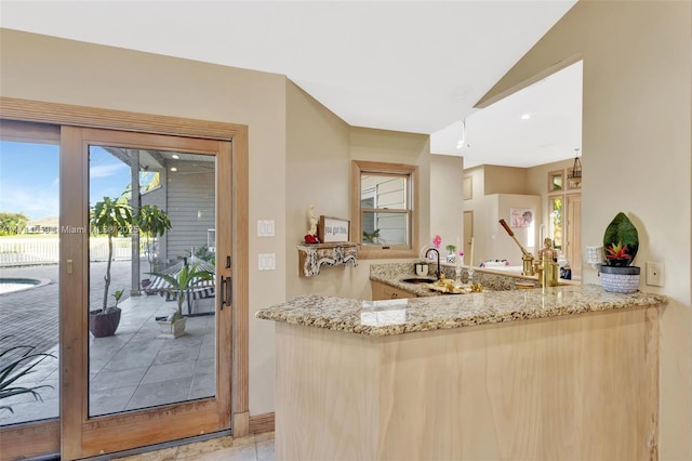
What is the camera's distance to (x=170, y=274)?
7.00 feet

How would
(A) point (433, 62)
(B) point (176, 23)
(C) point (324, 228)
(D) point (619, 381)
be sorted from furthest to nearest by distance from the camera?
(C) point (324, 228) > (A) point (433, 62) > (B) point (176, 23) > (D) point (619, 381)

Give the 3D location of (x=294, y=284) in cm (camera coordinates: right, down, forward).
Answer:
(-42, 44, 249)

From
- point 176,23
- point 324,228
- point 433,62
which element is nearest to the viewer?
point 176,23

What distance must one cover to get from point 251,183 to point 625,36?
90.2 inches

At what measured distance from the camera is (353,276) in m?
3.21

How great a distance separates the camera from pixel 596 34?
5.55ft

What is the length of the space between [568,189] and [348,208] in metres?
6.04

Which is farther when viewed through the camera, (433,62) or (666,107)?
(433,62)

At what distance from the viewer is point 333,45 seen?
79.9 inches

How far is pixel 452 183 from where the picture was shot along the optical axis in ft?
19.5

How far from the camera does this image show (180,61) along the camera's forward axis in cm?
200

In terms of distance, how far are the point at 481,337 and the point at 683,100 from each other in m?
1.43

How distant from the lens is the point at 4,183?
1.86 meters

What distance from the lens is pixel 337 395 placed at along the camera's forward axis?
41.7 inches

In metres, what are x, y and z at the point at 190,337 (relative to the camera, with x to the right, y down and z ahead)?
(-1.10, 0.76, 2.14)

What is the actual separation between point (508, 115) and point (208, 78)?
371 cm

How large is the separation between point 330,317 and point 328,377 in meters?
0.22

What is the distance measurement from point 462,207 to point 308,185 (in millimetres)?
4193

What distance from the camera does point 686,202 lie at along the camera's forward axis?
1.35 meters

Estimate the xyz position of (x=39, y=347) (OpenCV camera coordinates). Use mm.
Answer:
(-1930, 739, 1896)

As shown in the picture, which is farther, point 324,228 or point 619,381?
point 324,228

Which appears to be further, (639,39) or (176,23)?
(176,23)
